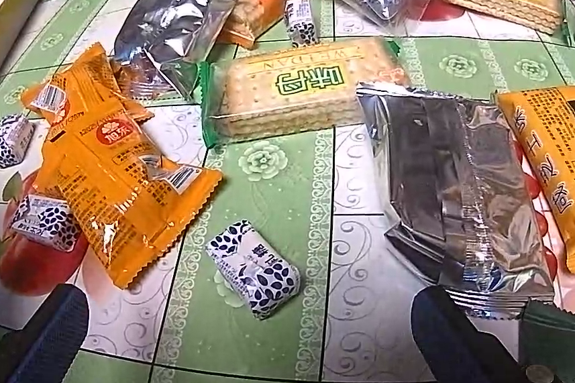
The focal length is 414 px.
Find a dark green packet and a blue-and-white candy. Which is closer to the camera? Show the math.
Dark green packet: at (573, 347), depth ≈ 10.1 cm
Blue-and-white candy: at (254, 267), depth ≈ 13.8 cm
Compare the depths: 10.1 < 13.8
Closer to the camera: dark green packet
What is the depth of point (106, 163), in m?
0.176
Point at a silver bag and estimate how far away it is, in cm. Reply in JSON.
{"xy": [458, 193], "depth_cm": 13.1}
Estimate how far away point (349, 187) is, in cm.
17.0
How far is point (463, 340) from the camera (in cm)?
7.7
